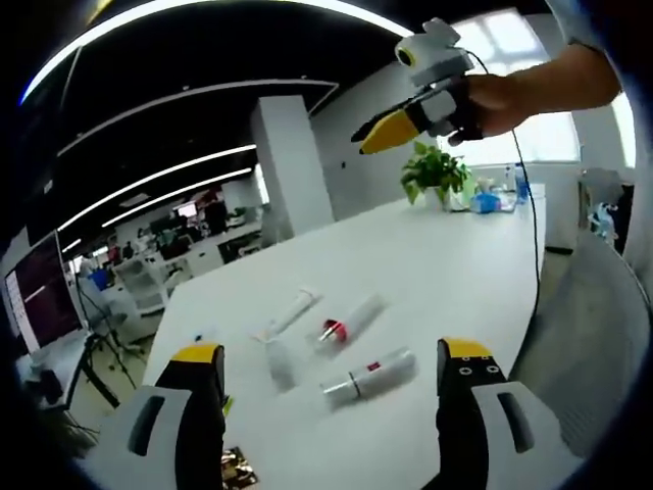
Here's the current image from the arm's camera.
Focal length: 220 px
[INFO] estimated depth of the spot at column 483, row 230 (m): 0.607
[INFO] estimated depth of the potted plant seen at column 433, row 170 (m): 0.950
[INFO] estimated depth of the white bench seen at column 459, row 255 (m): 0.496
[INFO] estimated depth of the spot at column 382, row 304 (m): 0.402
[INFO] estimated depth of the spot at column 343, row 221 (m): 1.359
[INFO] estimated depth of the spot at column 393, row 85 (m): 2.305
